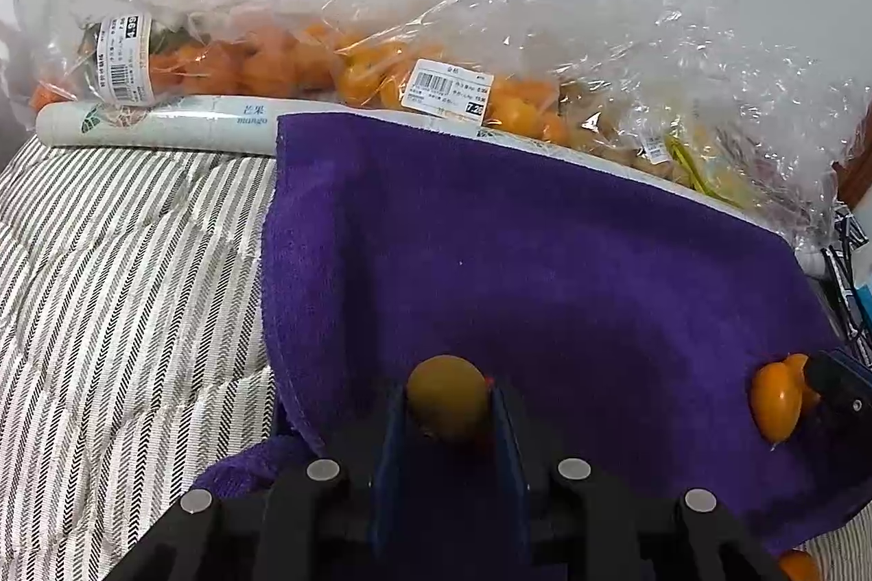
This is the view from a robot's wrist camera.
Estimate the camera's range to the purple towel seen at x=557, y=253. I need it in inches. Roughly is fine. 8 inches
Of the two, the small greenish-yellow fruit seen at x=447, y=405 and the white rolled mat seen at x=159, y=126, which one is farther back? the white rolled mat
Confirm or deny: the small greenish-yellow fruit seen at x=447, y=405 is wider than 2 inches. no
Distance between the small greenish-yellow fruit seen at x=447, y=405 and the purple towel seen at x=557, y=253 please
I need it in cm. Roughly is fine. 13 centimetres
